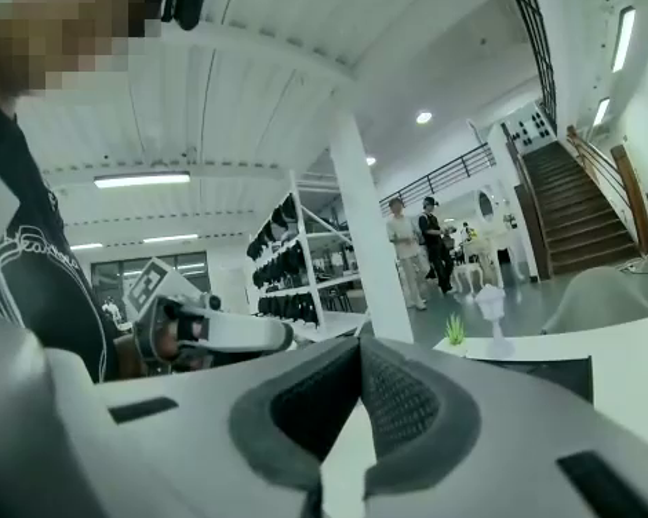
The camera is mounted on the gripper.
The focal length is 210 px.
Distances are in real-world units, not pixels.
How much distance lies between the spot at x=530, y=267 and the spot at x=200, y=120, point to point? Answer in a sentence.
The vector from the spot at x=530, y=267 to the spot at x=200, y=120 has a length of 4.19 m.
Find which of the spot at x=481, y=350 and the spot at x=530, y=267 lies farther from the camera. Answer in a sentence.
Between the spot at x=481, y=350 and the spot at x=530, y=267, the one lying at greater depth is the spot at x=530, y=267.
Which is further into the scene, the spot at x=309, y=196 or the spot at x=265, y=283? Answer in a sentence.
Ranking the spot at x=309, y=196 and the spot at x=265, y=283 by depth, the farther comes out as the spot at x=265, y=283.
